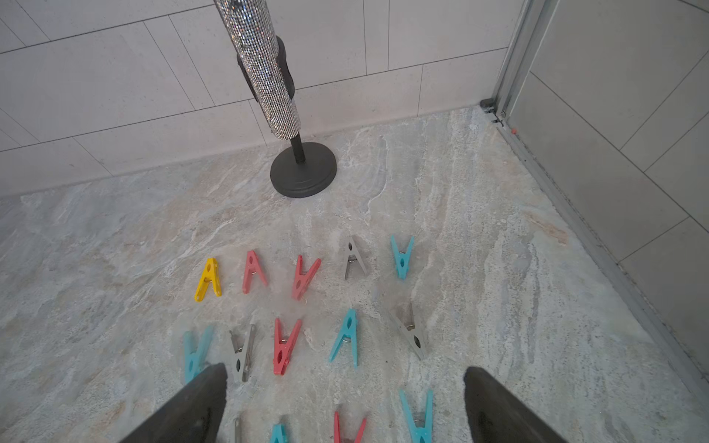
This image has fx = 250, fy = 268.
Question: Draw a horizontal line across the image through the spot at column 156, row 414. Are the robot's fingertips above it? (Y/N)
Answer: Y

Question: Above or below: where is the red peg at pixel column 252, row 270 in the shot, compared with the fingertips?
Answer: above

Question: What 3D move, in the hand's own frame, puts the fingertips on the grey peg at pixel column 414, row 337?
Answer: 2.8 inches right, 4.6 inches down, 4.9 inches forward

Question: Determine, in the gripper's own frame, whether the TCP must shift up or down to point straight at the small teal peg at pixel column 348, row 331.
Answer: down

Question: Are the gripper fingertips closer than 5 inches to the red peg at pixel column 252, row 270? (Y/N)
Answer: N

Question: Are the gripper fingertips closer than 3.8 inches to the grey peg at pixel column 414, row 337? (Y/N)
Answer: N

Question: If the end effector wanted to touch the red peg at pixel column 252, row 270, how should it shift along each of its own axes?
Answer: 4.8 inches left, 3.8 inches down, 8.2 inches forward

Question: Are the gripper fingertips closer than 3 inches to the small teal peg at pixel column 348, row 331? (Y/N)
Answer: N

